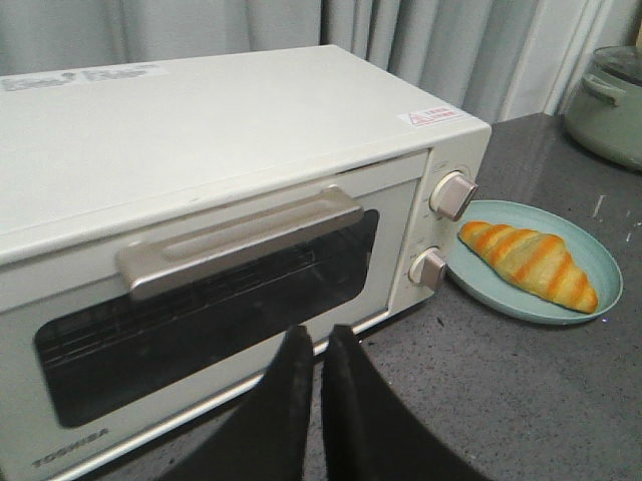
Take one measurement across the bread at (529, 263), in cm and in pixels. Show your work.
Actual size ≈ 6.5 cm
Opposite edges: (519, 288), (543, 234)
Size in the image = √((543 - 519)² + (288 - 234)²) = 59 px
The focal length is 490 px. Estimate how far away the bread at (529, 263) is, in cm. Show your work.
Depth = focal length × actual size / size in the image = 490 × 6.5 / 59 = 54.0 cm
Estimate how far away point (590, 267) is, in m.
0.567
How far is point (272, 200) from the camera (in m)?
0.278
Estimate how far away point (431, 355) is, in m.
0.445
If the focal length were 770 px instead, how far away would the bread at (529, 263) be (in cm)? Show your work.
Depth = focal length × actual size / size in the image = 770 × 6.5 / 59 = 84.8 cm
